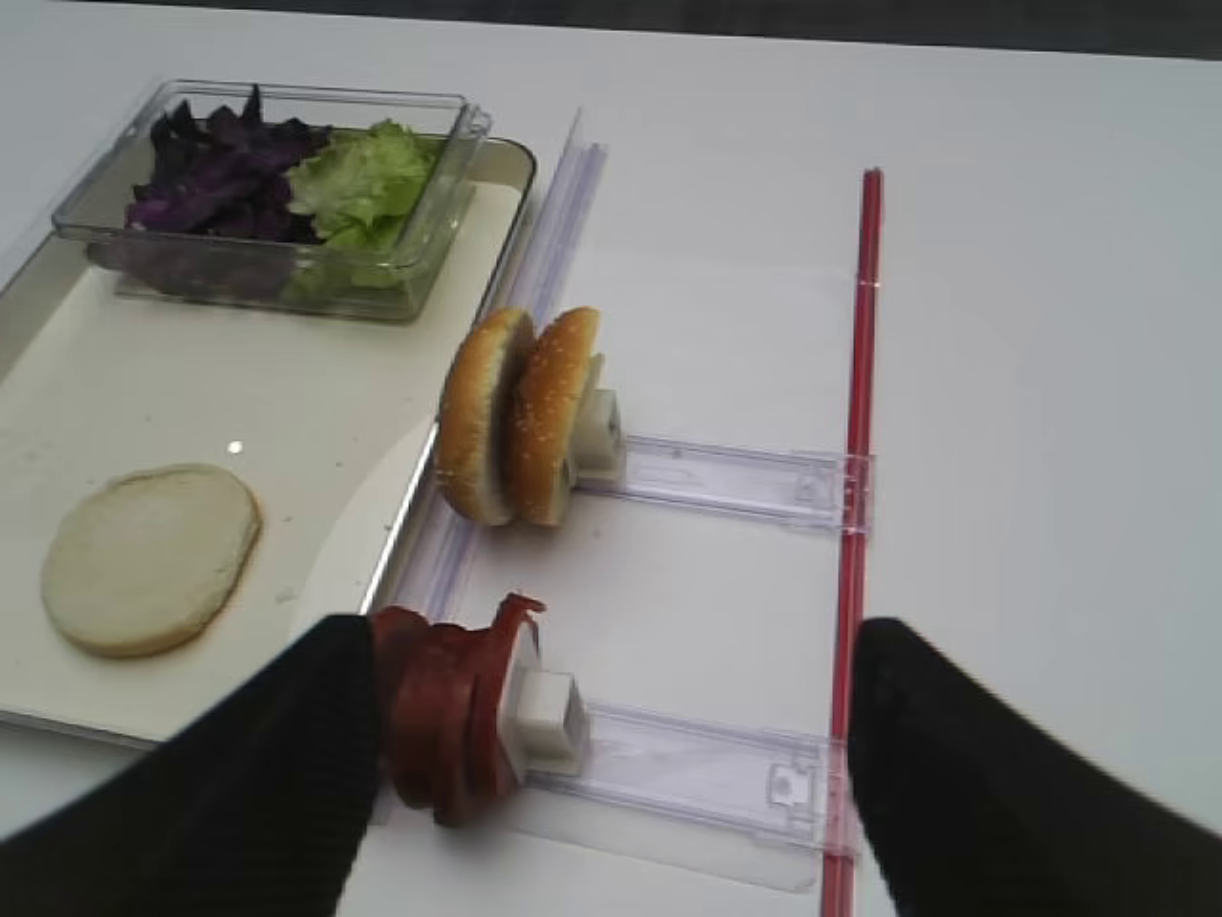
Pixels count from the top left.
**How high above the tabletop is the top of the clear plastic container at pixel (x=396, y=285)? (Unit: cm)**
4.6

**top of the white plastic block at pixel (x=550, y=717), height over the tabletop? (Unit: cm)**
4.2

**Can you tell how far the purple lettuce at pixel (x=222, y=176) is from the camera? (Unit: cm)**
52.5

